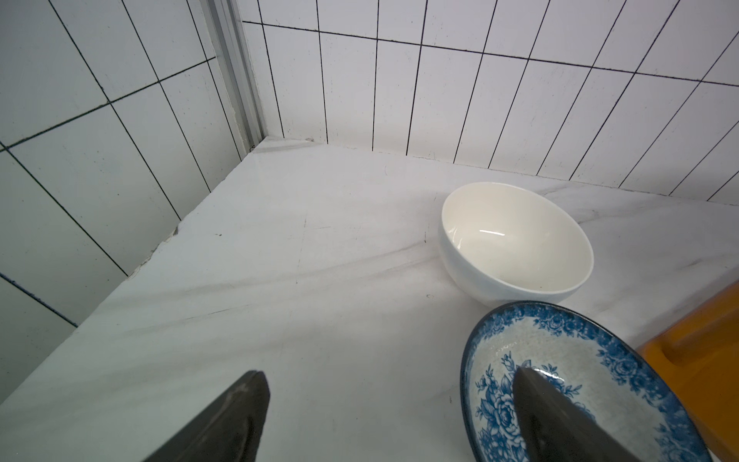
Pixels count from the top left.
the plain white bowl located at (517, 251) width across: 121 mm
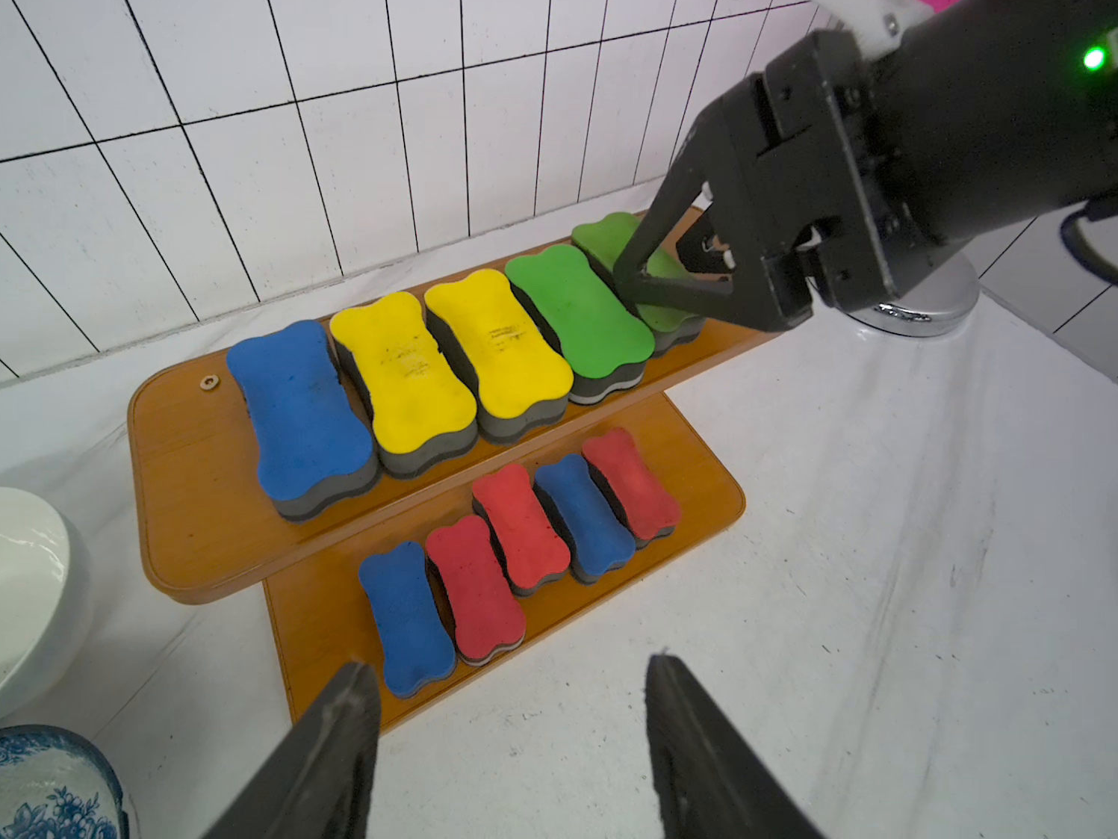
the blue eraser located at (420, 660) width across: 32 mm
